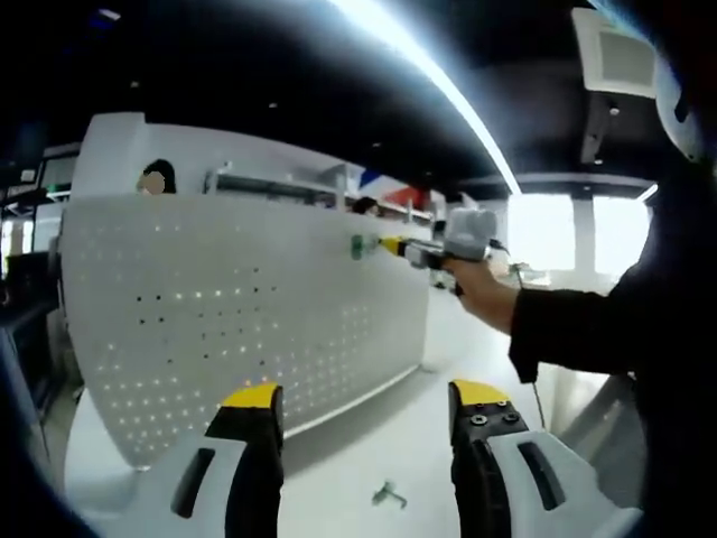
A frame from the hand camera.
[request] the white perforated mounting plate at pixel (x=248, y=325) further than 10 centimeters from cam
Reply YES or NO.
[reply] YES
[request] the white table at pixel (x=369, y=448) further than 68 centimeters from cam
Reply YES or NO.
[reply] NO
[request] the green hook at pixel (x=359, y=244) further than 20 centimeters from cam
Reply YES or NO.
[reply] YES
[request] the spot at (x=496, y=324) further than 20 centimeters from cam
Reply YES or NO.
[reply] YES
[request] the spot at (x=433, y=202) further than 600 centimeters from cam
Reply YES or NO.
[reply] NO
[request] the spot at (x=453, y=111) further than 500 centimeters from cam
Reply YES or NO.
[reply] NO
